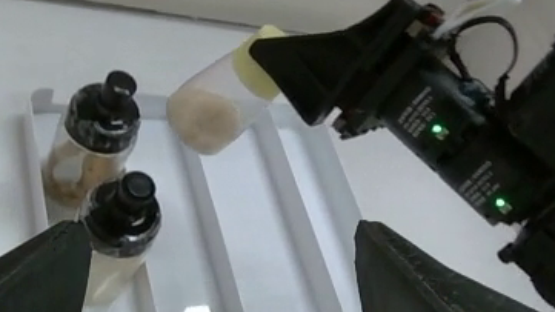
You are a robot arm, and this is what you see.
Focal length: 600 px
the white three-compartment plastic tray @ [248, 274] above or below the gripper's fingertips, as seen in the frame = below
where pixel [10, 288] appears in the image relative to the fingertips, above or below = below
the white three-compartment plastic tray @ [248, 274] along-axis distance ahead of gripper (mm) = 205
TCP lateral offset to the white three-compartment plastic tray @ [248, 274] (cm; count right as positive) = 1.1
